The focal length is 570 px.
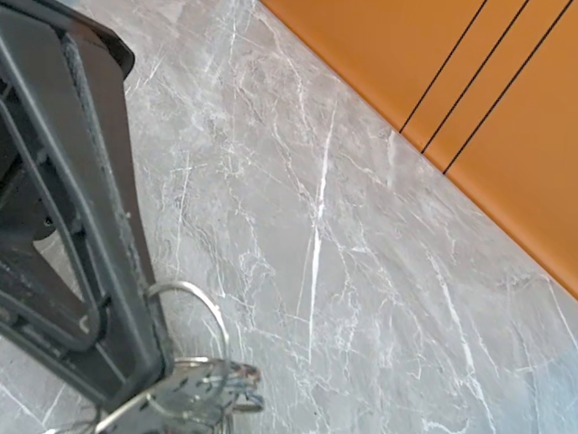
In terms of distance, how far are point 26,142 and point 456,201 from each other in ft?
1.936

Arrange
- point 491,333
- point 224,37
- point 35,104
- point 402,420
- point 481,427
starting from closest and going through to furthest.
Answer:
point 35,104 → point 402,420 → point 481,427 → point 491,333 → point 224,37

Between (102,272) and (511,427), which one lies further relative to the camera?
(511,427)

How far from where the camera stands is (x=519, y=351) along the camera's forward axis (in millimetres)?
524

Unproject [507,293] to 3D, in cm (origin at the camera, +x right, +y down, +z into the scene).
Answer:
(18.7, 5.9, 57.6)

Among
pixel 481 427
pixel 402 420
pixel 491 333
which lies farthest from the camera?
pixel 491 333

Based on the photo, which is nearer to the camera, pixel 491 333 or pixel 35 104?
pixel 35 104

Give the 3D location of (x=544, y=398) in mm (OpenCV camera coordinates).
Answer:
(182, 122, 496)

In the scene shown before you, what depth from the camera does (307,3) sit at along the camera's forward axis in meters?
0.828

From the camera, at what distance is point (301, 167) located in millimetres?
567

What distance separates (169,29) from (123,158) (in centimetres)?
57.3

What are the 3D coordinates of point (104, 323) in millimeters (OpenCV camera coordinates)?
(-37, 20, 111)

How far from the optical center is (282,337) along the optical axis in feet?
1.347

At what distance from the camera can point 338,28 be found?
0.798 metres

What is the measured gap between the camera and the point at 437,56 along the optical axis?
0.711m

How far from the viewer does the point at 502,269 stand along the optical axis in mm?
599

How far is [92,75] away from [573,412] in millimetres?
478

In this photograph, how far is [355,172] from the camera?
0.606 meters

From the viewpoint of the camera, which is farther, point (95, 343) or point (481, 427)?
point (481, 427)

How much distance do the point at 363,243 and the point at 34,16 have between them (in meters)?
0.430

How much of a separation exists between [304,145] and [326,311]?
0.205m

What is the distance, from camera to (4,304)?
0.117m

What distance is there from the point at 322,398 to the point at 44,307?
11.56 inches
